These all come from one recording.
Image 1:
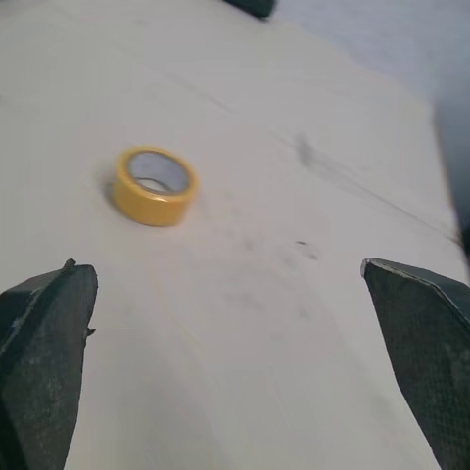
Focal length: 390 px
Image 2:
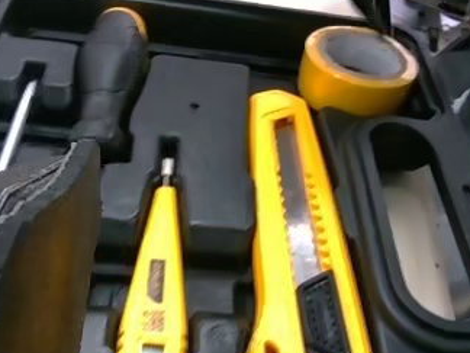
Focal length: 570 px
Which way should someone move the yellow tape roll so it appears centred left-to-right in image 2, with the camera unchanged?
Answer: Left
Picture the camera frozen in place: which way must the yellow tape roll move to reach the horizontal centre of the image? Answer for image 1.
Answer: Right
